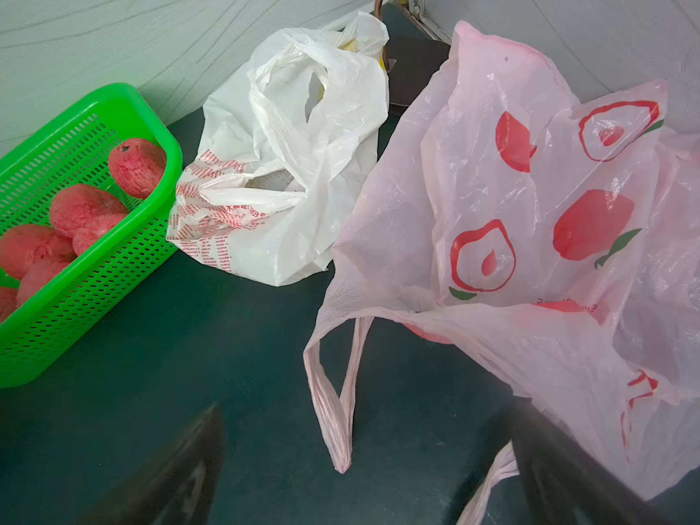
> From the camera's point of view, is pixel (14, 134) or pixel (302, 293) farther away?
pixel (14, 134)
> Depth-wise, pixel (37, 335) or pixel (231, 504): which comes first?
pixel (231, 504)
> Please report the distance between the lens and pixel (110, 298). Use cm. Just the number.
38.2
> i need the depth for pixel (303, 270)
Use cm. Just the number.
29.8
> If I'm looking through this camera, how far away is pixel (148, 236)? Use cm. Just the number.
36.7
> What is the true 3D distance from pixel (303, 270) to pixel (148, 236)? Use cm. Just the number.
21.6
